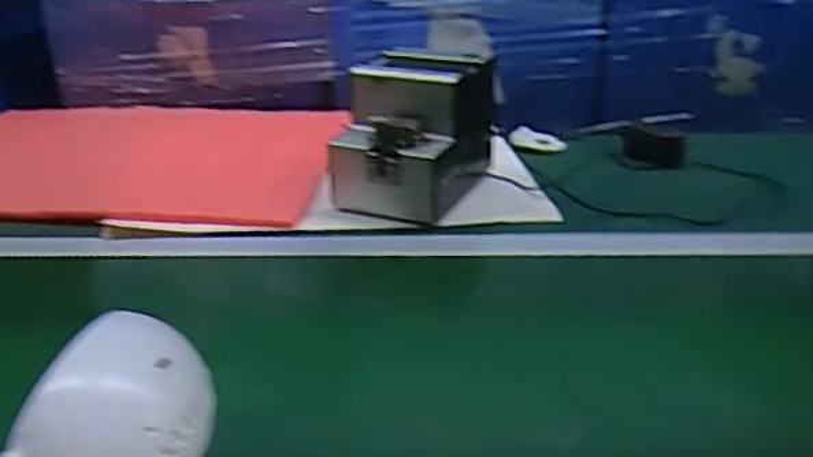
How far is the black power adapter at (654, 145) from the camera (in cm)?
101.7
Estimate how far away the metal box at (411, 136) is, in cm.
88.9
